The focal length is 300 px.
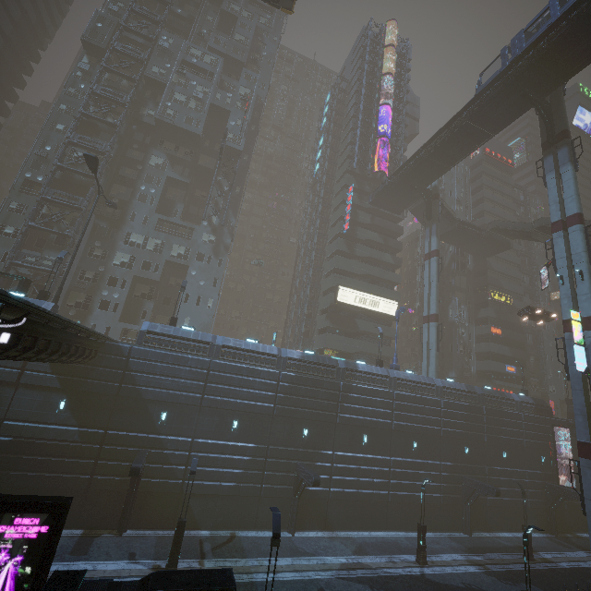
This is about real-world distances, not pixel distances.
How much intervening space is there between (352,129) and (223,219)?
30341 millimetres

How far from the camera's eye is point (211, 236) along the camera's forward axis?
41531 millimetres

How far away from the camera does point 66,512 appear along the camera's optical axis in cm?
980

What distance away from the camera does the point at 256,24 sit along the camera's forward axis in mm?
52750

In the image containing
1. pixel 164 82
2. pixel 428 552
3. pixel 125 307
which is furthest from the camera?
pixel 164 82

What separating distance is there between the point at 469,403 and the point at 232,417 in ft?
85.6

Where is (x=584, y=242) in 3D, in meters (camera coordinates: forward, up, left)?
(24.03, 4.32, -23.47)

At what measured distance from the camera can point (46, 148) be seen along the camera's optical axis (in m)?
36.8

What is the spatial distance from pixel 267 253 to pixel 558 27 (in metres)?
55.0

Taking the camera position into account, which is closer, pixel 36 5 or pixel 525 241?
pixel 36 5

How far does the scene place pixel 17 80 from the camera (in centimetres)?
4694

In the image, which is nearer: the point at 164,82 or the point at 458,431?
the point at 458,431

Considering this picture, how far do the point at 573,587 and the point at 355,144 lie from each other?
55.4 m

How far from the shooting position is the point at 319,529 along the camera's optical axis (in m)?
24.3

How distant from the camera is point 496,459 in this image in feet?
105

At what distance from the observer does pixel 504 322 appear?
5153 centimetres

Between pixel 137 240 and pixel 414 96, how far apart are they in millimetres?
66775

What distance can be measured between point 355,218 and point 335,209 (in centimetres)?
467

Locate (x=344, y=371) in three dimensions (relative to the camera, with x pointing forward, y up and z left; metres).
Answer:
(28.55, -7.36, -4.77)

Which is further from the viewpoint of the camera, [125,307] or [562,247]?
[125,307]

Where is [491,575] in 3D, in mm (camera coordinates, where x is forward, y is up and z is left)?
(21500, -20391, -14277)

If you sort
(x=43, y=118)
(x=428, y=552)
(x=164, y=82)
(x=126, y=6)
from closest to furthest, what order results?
(x=428, y=552) → (x=164, y=82) → (x=126, y=6) → (x=43, y=118)

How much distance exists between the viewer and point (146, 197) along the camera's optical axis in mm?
39750
